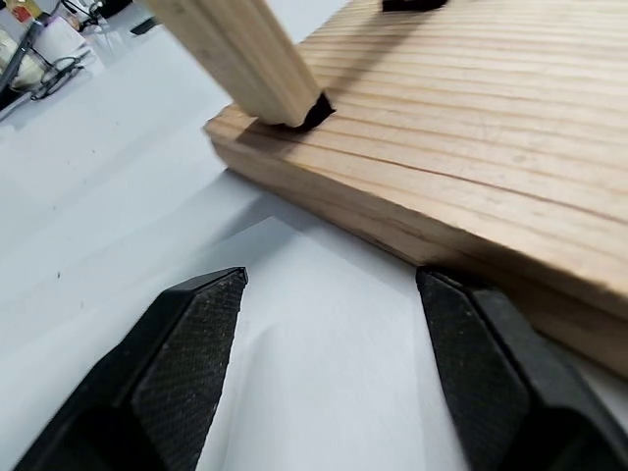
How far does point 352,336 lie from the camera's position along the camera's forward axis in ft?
0.309

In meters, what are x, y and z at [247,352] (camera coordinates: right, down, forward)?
(-0.026, 0.034, 0.103)

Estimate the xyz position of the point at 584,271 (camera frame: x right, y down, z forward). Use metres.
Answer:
(0.053, 0.003, 0.060)

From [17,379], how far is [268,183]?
0.463 ft

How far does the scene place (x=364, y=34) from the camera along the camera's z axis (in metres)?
0.157

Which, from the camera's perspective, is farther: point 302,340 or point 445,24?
point 445,24

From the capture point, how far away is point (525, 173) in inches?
3.06

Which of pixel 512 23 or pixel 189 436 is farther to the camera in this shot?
pixel 512 23

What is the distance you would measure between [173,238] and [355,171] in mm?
104

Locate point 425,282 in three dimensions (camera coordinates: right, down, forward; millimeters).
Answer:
(31, 8, 91)

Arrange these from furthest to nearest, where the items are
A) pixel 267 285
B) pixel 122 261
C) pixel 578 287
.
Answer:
pixel 122 261
pixel 267 285
pixel 578 287

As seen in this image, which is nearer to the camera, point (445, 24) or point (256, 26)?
point (256, 26)

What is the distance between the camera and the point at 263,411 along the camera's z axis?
0.090 m

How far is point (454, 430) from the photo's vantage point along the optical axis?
2.82 inches

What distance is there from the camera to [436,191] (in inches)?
3.30

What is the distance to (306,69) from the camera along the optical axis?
11.4 centimetres

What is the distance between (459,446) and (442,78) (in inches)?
4.72

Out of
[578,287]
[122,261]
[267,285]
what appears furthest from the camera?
[122,261]

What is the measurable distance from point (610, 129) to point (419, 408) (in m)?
0.089

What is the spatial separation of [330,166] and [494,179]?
2.02 inches

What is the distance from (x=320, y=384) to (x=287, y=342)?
18 mm

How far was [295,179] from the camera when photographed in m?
0.121

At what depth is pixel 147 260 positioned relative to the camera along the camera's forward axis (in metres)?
0.148
